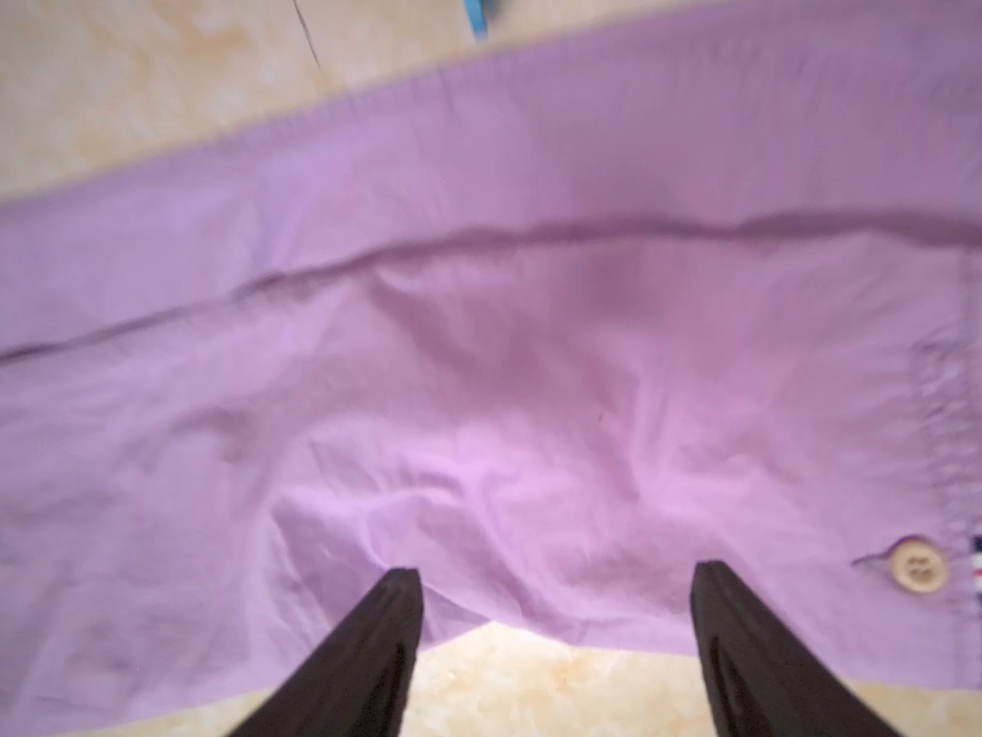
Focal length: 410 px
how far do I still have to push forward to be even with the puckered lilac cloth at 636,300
10.5 centimetres.

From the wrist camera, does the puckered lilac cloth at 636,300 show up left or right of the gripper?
Right.

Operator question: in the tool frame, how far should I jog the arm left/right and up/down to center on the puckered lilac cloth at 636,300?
3.6 centimetres to the right, then 3.3 centimetres up.

